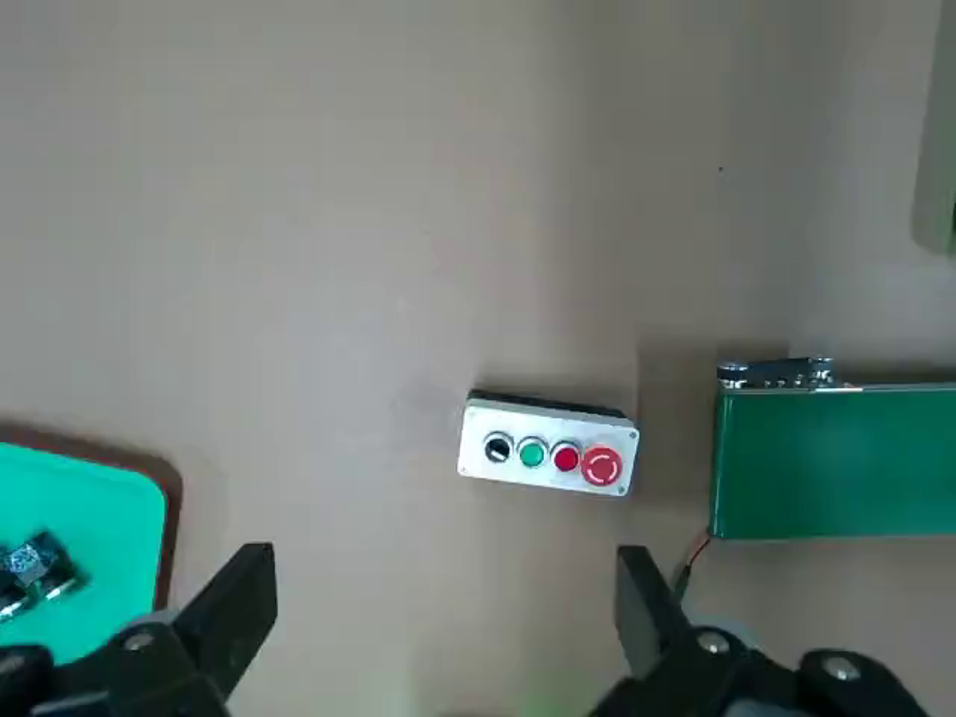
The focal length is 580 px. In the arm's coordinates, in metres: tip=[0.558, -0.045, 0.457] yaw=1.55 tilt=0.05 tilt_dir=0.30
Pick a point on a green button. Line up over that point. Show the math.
Green button: pixel (532, 451)
Where the gripper would land: (472, 337)
Offset right in the image ≈ 0.057 m
Offset up in the image ≈ -0.100 m
Image right, in the arm's axes = (cos(yaw), sin(yaw)) = (cos(1.55), sin(1.55)) = (0.021, 1.000)
Image up, in the arm's axes = (-sin(yaw), cos(yaw)) = (-1.000, 0.021)
Move = offset right * image right + offset up * image up = 0.057 * (0.021, 1.000) + (-0.100) * (-1.000, 0.021) = (0.101, 0.055) m
New position = tip + move = (0.558, -0.045) + (0.101, 0.055) = (0.659, 0.010) m
Distance to move = sqrt(0.101^2 + 0.055^2) = 0.115 m
Lined up to begin with (within 0.02 m)? 0.115 >= 0.02, so no
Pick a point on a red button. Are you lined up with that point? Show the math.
Red button: pixel (602, 466)
Where the gripper would land: (472, 337)
Offset right in the image ≈ 0.121 m
Offset up in the image ≈ -0.112 m
Image right, in the arm's axes = (cos(yaw), sin(yaw)) = (cos(1.55), sin(1.55)) = (0.021, 1.000)
Image up, in the arm's axes = (-sin(yaw), cos(yaw)) = (-1.000, 0.021)
Move = offset right * image right + offset up * image up = 0.121 * (0.021, 1.000) + (-0.112) * (-1.000, 0.021) = (0.115, 0.119) m
New position = tip + move = (0.558, -0.045) + (0.115, 0.119) = (0.673, 0.074) m
Distance to move = sqrt(0.115^2 + 0.119^2) = 0.165 m
Lined up (within 0.02 m)? 0.165 >= 0.02, so no
